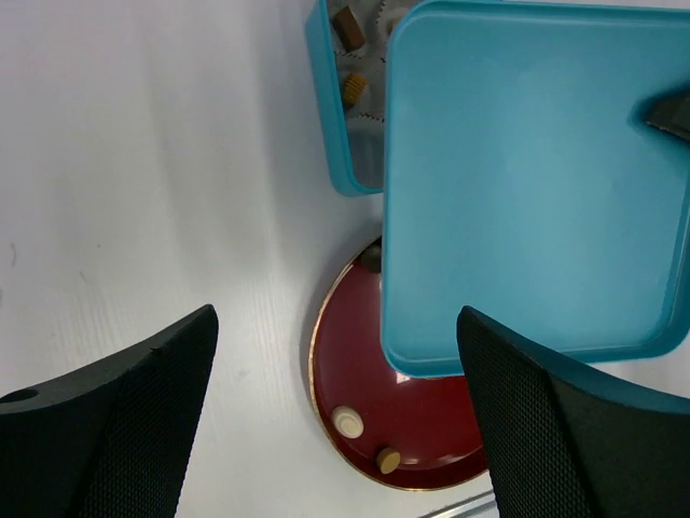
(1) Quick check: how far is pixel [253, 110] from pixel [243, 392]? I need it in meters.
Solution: Around 0.269 m, point to point.
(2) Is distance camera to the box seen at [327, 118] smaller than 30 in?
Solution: yep
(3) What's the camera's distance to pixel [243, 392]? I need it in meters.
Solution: Close to 0.411 m.
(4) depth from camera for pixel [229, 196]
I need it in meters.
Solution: Roughly 0.393 m from the viewpoint.
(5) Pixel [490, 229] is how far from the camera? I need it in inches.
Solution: Its depth is about 9.0 in.
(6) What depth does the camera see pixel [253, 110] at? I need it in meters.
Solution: Roughly 0.394 m.
